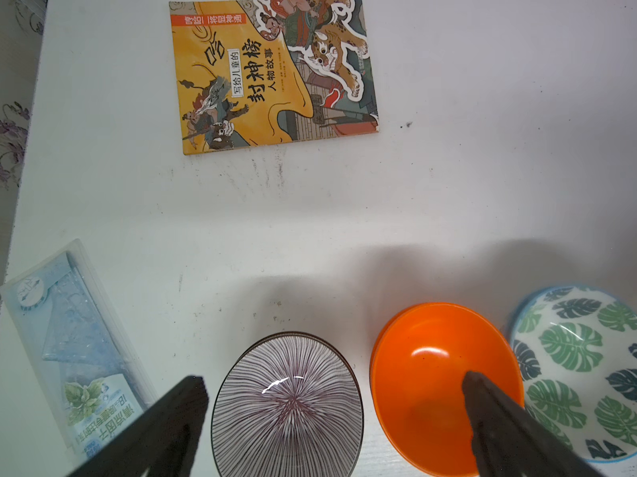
**Question:** Which lies at the greater depth: the surface at 500,15 or the surface at 438,353?
**Answer:** the surface at 500,15

**Question:** Judge whether the surface at 201,458 lies more than 10 centimetres away from the camera. True or false?
**Answer:** true

**Question:** For this image, is the surface at 592,376 less than 48 centimetres away from the camera? True or false?
**Answer:** true

**Question:** Compute the depth of the surface at 536,424 in camera coordinates. Round it. Say it as you would aloud.
**Answer:** seven centimetres

**Question:** Is the surface at 341,114 in front of the surface at 413,438, as seen from the camera? True or false?
**Answer:** false

**Question:** Could you tell me how far apart the surface at 500,15 and the surface at 438,353 really are? Round it. Say it as you would aloud.
**Answer:** forty centimetres

